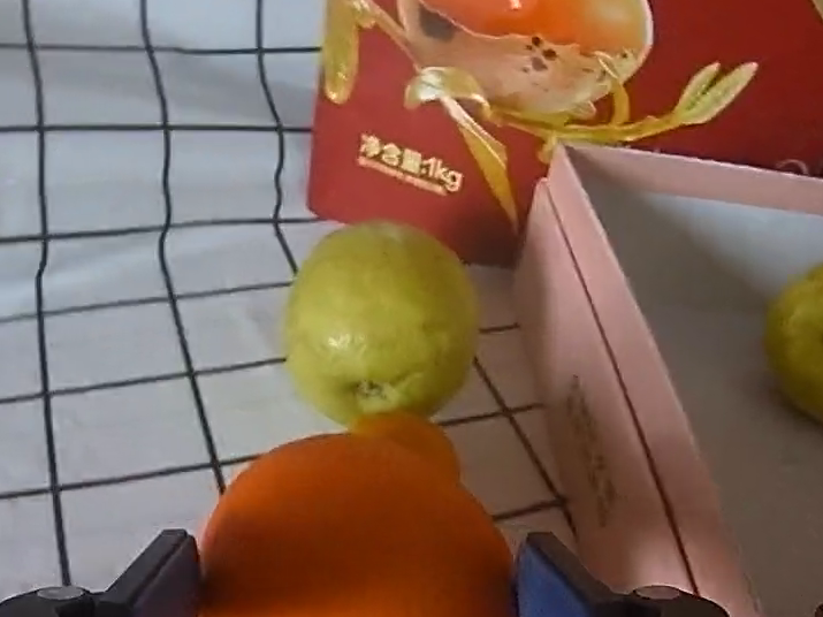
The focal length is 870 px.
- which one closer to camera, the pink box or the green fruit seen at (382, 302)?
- The pink box sits closer.
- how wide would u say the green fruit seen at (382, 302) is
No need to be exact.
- Just about 54 millimetres.
